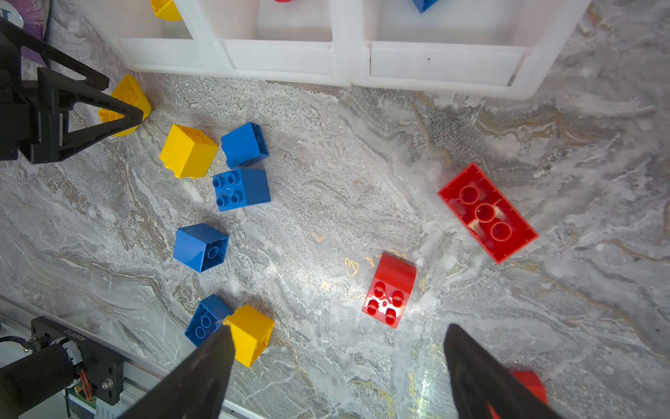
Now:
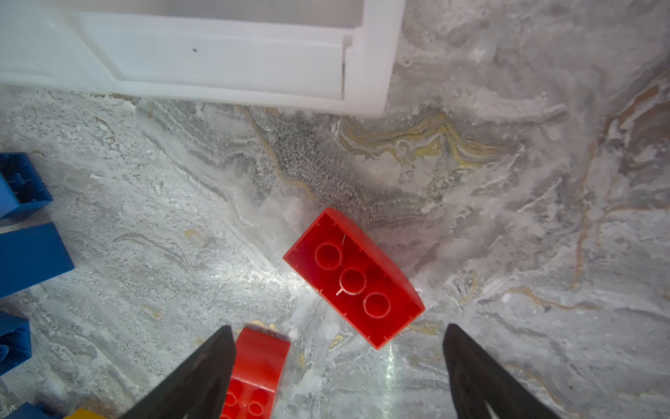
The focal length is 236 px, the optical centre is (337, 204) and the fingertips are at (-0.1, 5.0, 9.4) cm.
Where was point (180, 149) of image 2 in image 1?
[362, 126]
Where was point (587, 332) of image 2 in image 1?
out of view
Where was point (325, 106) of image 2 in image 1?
[493, 91]
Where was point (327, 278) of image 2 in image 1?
[466, 210]
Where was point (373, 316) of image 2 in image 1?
[497, 239]
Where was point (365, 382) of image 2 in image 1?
[472, 306]
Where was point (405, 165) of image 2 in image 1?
[523, 143]
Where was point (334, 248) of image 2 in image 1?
[475, 189]
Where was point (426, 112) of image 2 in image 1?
[543, 108]
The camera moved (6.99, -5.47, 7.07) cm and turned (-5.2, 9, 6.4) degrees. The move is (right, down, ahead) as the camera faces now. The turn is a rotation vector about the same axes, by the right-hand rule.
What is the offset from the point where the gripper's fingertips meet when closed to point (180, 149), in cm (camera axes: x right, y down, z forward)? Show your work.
In image 1: (362, 126)
Lens distortion: small
Corrected for the turn = (362, 126) rotated by (5.2, -9, -6.4) degrees = (315, 101)
Parallax in x = 315 − 180 = 135 px
Pixels from centre = 315 − 337 = -22 px
Depth = (focal length × move right − pixels from centre × move ahead) ÷ parallax = (236 × 6.99 − (-22) × 7.07) ÷ 135 = (1649.64 − (-155.54)) ÷ 135 = 1805.18 ÷ 135 = 13.4 cm
Right of the camera ≈ -8.9 cm
Down from the camera ≈ -2.9 cm
Offset = (right, down, depth) − fingertips = (-8.9, -2.9, 13.4) − (-0.1, 5.0, 9.4) = (-8.8, -7.9, 4.0) cm
Between the fingers? no
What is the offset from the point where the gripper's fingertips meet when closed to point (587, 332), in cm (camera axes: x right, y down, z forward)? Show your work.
In image 1: out of view, so can't triangulate
Estimated depth ≈ 12.5 cm
Right of the camera ≈ 13.3 cm
Down from the camera ≈ 6.4 cm
Offset = (right, down, depth) − fingertips = (13.3, 6.4, 12.5) − (-0.1, 5.0, 9.4) = (13.4, 1.4, 3.1) cm
Between the fingers? no
